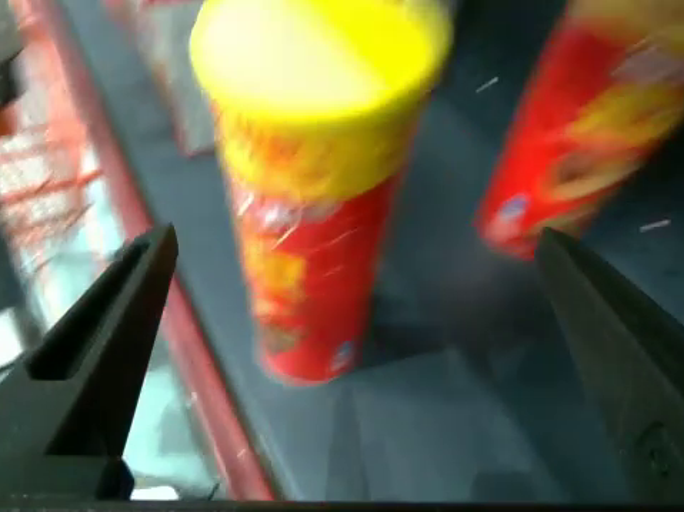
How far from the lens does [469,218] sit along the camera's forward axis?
37.9 cm

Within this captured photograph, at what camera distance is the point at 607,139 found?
276mm

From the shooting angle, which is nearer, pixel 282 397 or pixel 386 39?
pixel 386 39

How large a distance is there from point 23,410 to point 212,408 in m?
0.232

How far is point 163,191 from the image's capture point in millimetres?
373

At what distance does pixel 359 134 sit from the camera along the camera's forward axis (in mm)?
131

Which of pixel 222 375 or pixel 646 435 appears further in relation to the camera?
pixel 222 375

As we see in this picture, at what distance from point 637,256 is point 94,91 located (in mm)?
499

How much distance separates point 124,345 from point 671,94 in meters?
0.292

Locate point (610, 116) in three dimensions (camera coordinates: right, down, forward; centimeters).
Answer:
(14.8, -7.8, 26.2)

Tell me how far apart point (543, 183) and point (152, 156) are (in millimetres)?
311

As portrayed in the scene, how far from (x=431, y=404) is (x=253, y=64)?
23.9cm

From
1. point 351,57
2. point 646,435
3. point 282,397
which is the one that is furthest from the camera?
point 282,397

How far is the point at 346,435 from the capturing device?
0.925ft

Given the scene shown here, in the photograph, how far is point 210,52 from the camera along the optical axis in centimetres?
13.2

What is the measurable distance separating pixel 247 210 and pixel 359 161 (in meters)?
0.049

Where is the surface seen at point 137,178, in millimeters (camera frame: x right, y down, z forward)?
(-171, -64, 380)

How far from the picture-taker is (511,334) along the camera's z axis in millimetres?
325

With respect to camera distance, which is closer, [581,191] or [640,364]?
[640,364]

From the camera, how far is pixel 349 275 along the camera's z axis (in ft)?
0.652

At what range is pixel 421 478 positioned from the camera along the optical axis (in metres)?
0.274

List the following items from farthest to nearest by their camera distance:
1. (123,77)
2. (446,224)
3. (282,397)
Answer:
(123,77)
(446,224)
(282,397)

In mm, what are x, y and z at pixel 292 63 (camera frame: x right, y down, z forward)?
(-15, -55, 132)
